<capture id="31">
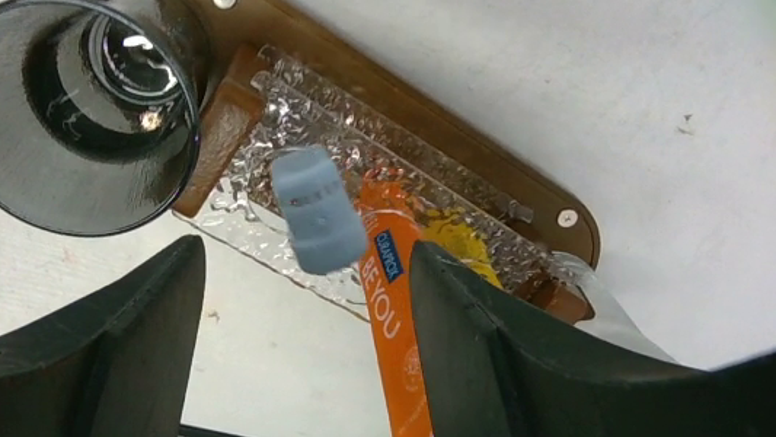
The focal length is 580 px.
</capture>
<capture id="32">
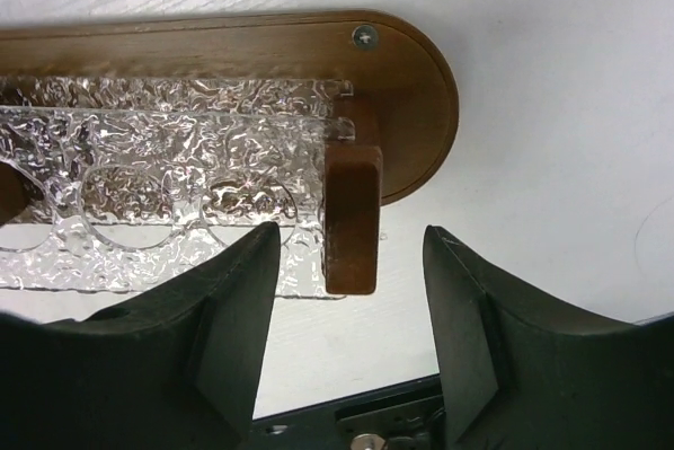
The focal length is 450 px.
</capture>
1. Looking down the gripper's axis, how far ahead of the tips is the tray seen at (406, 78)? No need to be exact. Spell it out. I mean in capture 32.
Nine centimetres.
